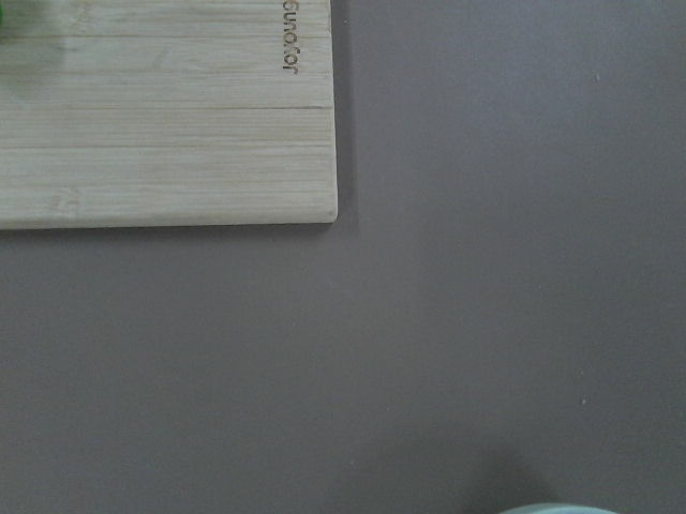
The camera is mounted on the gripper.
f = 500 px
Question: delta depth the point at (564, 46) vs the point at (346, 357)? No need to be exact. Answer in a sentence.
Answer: The depth gap between the point at (346, 357) and the farther point at (564, 46) is 4 cm.

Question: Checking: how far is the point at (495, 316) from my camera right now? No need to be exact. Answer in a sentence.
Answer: The point at (495, 316) sits 29 cm from the camera.

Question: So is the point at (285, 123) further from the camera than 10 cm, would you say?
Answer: yes

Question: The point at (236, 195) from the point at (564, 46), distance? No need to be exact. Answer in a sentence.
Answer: The segment joining the point at (236, 195) and the point at (564, 46) has a length of 23 cm.

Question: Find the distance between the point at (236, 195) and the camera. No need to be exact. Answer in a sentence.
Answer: In this image, the depth of the point at (236, 195) is roughly 27 cm.

